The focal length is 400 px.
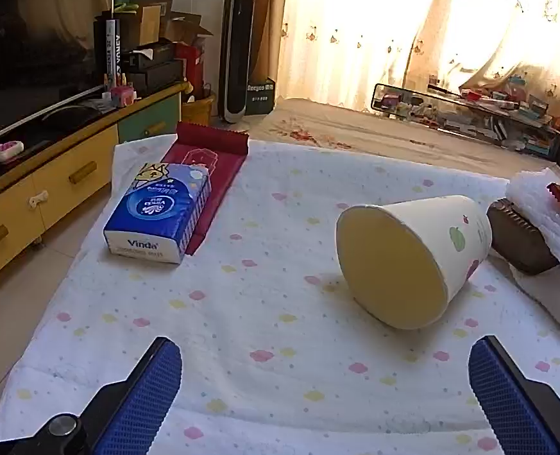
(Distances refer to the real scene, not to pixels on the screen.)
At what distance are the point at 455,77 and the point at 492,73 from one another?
271 mm

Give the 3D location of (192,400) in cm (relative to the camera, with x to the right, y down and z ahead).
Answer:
(-4.2, 7.9, 16.7)

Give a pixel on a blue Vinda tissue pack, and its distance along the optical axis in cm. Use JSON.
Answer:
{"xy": [161, 222], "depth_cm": 23.7}

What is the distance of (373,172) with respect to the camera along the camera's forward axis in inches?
12.75

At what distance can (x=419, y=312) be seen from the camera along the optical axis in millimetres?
192

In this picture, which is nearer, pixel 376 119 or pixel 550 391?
pixel 550 391

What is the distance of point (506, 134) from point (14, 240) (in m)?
2.554

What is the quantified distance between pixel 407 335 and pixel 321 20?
2.652 metres

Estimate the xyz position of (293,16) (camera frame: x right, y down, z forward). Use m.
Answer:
(0.062, -1.453, 2.447)

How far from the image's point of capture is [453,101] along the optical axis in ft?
7.137

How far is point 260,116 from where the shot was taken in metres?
2.499

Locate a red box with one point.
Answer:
(209, 171)

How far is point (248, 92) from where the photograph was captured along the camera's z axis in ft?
8.300

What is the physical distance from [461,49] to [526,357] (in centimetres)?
264.3

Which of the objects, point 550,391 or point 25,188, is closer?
point 550,391

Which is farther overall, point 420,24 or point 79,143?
point 420,24

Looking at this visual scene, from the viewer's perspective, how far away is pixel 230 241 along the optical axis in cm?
26.8

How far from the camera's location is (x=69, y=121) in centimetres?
137.4

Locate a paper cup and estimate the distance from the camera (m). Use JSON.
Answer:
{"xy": [408, 260], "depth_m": 0.190}

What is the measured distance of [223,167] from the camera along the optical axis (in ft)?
1.037
